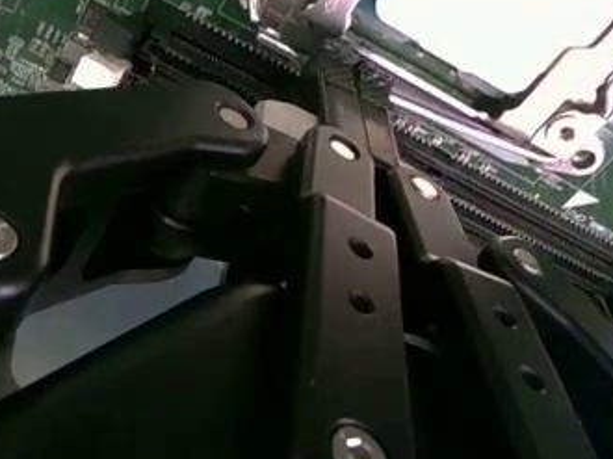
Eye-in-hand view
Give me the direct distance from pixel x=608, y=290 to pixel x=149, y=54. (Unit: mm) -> 129 mm
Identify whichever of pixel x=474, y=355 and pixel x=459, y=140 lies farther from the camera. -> Pixel x=459, y=140
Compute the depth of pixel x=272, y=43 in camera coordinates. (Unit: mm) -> 152 mm
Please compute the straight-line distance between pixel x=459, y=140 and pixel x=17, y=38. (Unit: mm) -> 101 mm
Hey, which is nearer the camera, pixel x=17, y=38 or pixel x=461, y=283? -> Pixel x=461, y=283
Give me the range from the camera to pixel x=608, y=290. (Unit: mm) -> 192 mm
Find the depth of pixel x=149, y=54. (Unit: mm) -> 141 mm
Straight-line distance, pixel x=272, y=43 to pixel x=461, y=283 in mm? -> 76 mm
